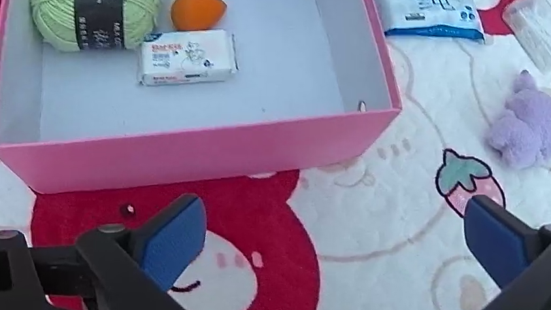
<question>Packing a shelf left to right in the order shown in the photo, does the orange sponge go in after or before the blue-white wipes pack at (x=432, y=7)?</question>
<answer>Before</answer>
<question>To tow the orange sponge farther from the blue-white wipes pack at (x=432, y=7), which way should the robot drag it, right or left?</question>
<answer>Left</answer>
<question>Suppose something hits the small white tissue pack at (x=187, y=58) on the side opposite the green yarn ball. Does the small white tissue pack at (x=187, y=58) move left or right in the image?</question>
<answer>Left</answer>
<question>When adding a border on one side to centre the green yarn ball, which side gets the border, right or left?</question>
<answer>Left</answer>
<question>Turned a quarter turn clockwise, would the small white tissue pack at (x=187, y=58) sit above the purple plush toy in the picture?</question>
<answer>Yes</answer>
